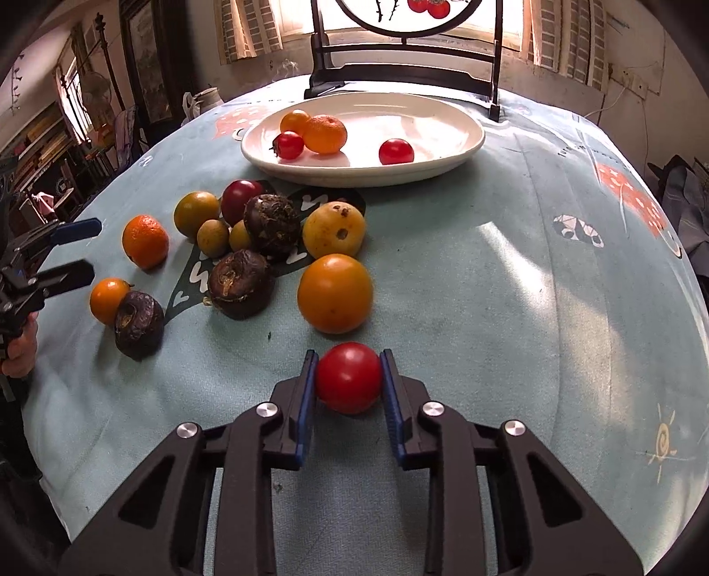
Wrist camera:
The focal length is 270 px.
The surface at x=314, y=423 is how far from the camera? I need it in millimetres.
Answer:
113 millimetres.
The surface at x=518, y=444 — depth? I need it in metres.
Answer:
0.056 metres.
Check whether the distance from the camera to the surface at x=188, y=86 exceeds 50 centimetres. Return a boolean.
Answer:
True
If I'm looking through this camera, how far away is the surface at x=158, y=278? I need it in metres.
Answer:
0.181 metres.
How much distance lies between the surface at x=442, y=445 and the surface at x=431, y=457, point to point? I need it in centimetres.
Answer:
0.7 centimetres.
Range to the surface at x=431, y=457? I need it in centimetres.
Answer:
6.5 centimetres.
